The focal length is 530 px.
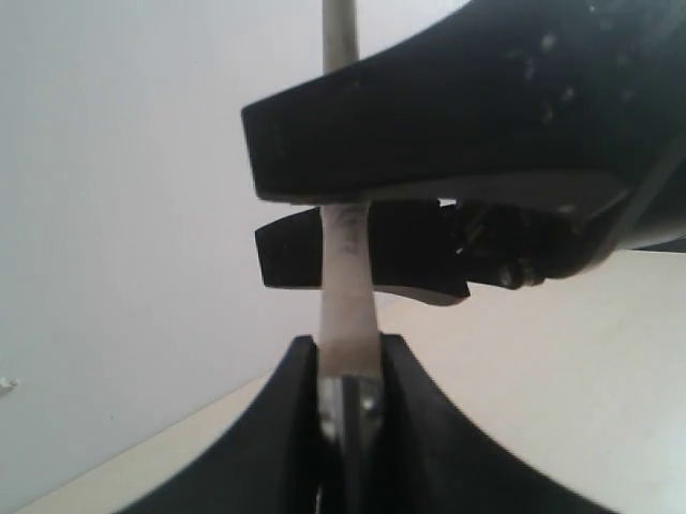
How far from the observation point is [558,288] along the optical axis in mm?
784

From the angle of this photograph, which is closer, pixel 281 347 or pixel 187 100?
pixel 187 100

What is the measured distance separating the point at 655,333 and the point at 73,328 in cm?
63.5

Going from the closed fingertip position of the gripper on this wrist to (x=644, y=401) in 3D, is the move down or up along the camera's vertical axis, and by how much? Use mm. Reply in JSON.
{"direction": "down", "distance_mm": 123}

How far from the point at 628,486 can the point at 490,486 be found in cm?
42.0

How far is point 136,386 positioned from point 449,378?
1.155 ft

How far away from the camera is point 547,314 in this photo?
707 millimetres

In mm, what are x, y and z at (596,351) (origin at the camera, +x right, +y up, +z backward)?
(284, -132, -592)

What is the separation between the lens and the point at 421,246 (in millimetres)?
191

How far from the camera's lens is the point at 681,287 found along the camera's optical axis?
0.705 m

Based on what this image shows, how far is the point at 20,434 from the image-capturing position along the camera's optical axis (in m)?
0.527

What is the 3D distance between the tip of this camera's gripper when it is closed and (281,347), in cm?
61.4

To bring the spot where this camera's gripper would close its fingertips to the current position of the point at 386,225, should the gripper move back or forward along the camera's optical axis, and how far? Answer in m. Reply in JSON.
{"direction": "forward", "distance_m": 0.070}

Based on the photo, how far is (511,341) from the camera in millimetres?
655

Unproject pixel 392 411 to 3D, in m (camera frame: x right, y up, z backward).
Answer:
(0.009, -0.029, -0.087)

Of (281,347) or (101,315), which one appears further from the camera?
(281,347)

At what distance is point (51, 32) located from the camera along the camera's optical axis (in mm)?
510

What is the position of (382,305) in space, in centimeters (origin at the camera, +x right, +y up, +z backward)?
(6.6, -11.6, -84.1)

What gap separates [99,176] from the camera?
54.9 cm

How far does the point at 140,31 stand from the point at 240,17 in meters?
0.124

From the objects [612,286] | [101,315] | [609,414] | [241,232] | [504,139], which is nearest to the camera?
[504,139]

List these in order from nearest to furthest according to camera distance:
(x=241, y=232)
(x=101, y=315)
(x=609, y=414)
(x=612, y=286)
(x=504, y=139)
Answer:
1. (x=504, y=139)
2. (x=609, y=414)
3. (x=101, y=315)
4. (x=241, y=232)
5. (x=612, y=286)

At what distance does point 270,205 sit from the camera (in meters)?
0.682

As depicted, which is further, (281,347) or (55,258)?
(281,347)

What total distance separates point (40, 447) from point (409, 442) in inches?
23.30

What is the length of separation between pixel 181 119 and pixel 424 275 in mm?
480

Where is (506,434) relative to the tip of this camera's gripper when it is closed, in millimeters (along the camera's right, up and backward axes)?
(149, -152, -366)
